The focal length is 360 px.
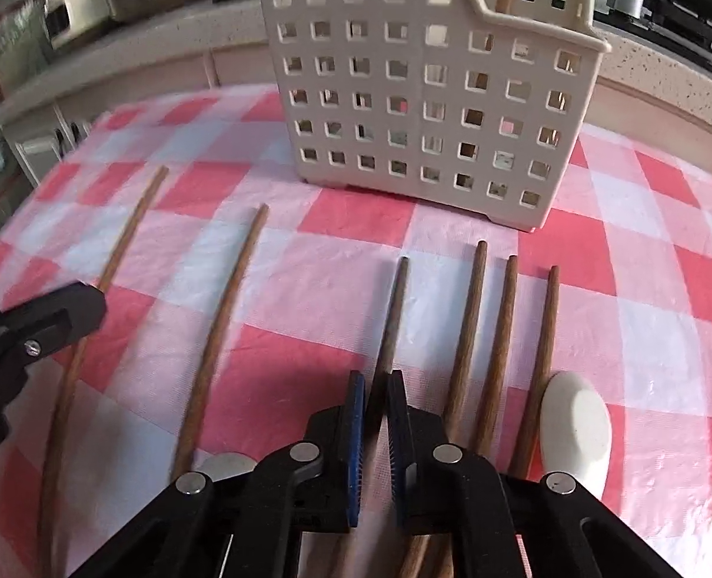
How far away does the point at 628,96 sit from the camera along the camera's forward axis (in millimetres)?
208

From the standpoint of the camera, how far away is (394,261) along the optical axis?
0.557ft

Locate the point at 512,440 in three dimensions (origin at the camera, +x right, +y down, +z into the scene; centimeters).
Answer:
(5.7, 5.5, 11.6)

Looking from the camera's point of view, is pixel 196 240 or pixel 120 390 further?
pixel 196 240

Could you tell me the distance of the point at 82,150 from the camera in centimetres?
31.1

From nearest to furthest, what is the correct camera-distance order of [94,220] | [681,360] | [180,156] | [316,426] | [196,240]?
[316,426]
[681,360]
[196,240]
[94,220]
[180,156]

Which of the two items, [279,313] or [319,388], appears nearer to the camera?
[319,388]

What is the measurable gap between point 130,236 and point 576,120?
25.3 centimetres

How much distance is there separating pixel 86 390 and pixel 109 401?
0.78 inches

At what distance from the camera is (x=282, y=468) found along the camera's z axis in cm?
7.3

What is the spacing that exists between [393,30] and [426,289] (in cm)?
11.3

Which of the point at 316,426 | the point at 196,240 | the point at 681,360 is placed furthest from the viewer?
the point at 196,240

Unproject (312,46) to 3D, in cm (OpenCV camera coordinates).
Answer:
(-2.1, -10.8, 13.6)

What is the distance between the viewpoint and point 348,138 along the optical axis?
17.3 cm

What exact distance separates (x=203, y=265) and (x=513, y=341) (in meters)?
0.15

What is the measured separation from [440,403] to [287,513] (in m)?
0.08

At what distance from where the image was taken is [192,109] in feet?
1.03

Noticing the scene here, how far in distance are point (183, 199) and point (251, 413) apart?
0.513 feet

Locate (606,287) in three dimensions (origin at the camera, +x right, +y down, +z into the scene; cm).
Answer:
(12.5, -0.1, 15.1)

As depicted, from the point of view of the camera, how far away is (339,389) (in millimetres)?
135

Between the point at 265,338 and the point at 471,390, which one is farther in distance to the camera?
the point at 265,338

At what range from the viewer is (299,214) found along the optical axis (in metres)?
0.20

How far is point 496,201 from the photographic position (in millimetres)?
167
